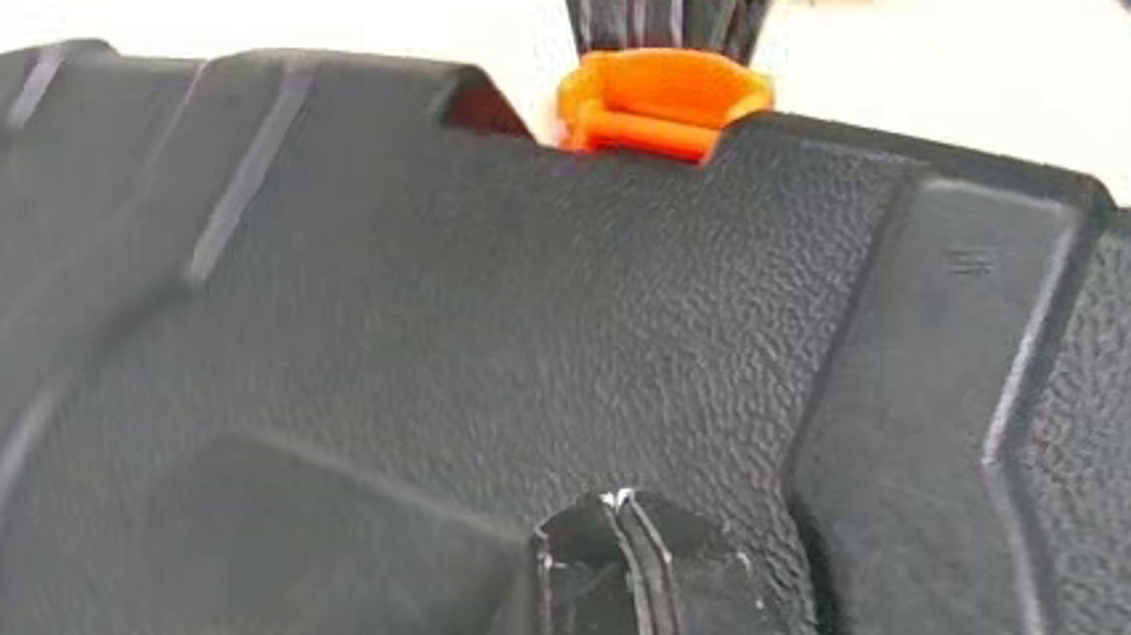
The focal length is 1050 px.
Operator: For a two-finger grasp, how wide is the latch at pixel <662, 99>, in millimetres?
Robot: 13mm
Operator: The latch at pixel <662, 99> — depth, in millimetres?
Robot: 133mm
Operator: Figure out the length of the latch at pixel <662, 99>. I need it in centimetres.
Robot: 2.6cm
